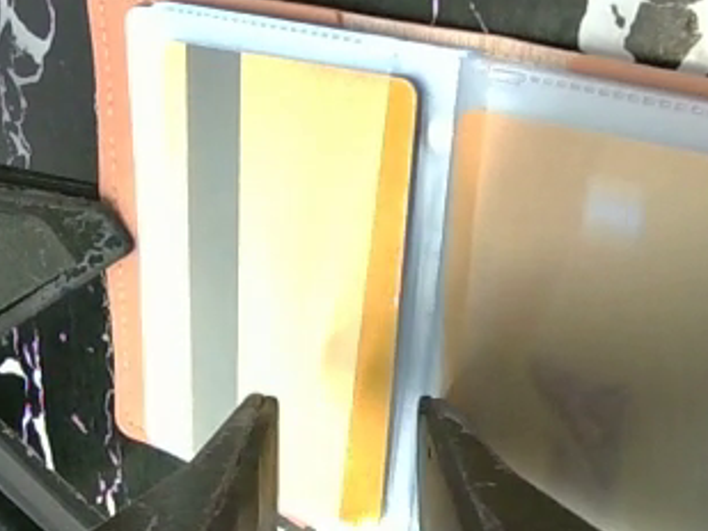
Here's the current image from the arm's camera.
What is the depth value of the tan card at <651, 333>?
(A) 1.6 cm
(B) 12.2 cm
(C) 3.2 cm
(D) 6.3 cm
B
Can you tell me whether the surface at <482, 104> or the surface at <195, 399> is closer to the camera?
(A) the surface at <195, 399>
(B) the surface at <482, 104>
B
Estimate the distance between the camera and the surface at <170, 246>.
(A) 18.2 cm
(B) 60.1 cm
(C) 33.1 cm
A
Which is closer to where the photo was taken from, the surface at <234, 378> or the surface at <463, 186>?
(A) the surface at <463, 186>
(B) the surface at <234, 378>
A
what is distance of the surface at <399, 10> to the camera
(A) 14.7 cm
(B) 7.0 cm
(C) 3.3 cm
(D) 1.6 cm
A
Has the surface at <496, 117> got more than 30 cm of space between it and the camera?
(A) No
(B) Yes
A
